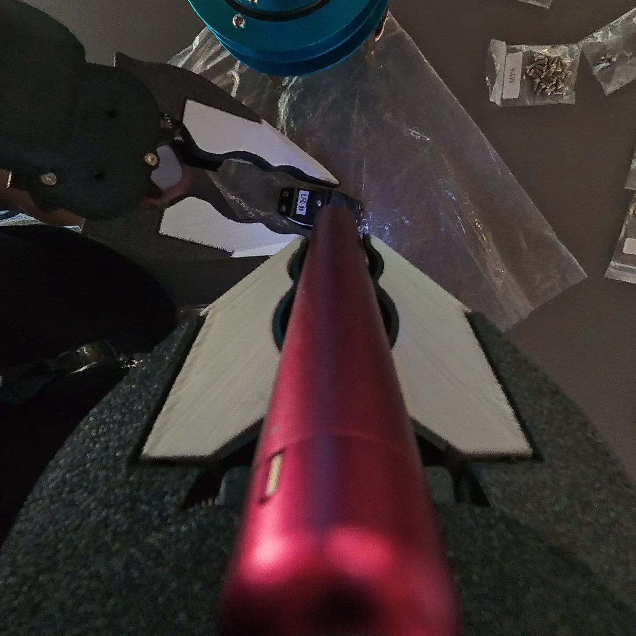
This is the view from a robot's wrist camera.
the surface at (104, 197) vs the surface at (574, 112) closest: the surface at (104, 197)
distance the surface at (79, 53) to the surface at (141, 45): 22 cm
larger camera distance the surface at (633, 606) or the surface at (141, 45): the surface at (141, 45)
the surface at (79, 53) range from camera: 11 cm
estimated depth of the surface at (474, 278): 25 cm
